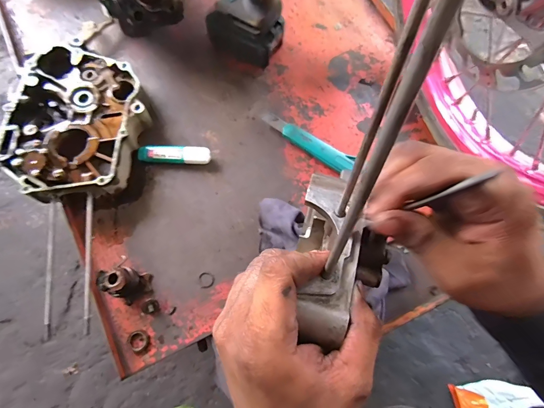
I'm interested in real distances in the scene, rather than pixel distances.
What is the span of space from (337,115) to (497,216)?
1.203ft

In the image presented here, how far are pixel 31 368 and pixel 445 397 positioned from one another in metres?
0.717

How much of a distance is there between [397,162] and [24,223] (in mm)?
718

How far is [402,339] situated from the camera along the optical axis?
0.573m

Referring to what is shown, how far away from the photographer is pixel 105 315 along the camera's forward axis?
409 millimetres

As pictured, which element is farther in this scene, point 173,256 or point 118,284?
point 173,256

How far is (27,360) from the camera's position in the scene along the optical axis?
553mm

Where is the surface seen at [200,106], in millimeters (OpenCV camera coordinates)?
(-116, -157, 505)

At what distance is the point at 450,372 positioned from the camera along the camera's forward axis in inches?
21.63

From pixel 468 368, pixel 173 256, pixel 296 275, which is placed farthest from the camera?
pixel 468 368

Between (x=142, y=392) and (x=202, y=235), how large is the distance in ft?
1.060

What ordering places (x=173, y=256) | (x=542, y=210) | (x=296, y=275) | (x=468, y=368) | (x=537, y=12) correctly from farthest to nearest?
(x=468, y=368) > (x=173, y=256) > (x=542, y=210) > (x=537, y=12) > (x=296, y=275)

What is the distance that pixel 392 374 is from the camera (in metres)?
0.554

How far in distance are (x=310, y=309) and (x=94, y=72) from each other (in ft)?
1.581

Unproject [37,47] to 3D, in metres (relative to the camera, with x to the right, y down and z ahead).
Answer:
(-0.399, -0.265, 0.525)

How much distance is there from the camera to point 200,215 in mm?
448

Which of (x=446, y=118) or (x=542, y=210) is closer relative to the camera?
(x=542, y=210)

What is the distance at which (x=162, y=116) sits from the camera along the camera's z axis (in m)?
0.497

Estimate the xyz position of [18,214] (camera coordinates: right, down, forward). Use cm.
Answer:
(-51.4, 2.0, 62.5)

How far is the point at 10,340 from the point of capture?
559mm

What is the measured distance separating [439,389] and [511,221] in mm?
514

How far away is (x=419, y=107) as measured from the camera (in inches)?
19.35
